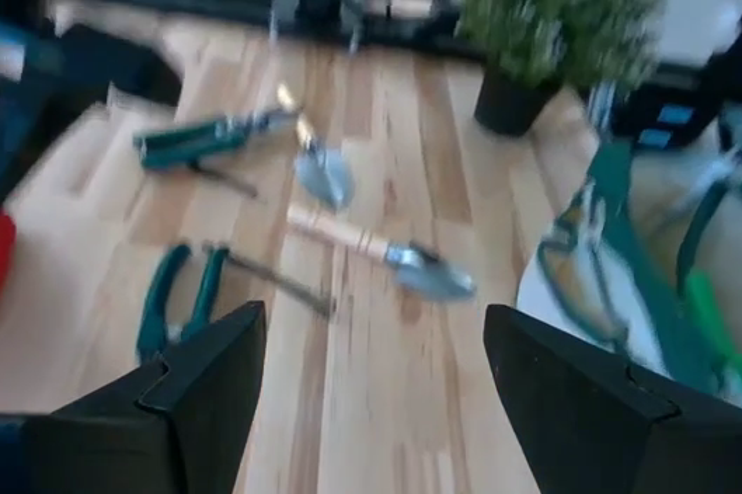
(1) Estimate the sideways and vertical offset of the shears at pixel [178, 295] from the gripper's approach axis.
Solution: The alignment correction needed for the shears at pixel [178, 295] in the gripper's own frame is 0.131 m left and 0.096 m down.
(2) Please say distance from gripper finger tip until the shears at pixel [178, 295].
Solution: Straight-line range from the fingertips to the shears at pixel [178, 295]: 0.273 m.
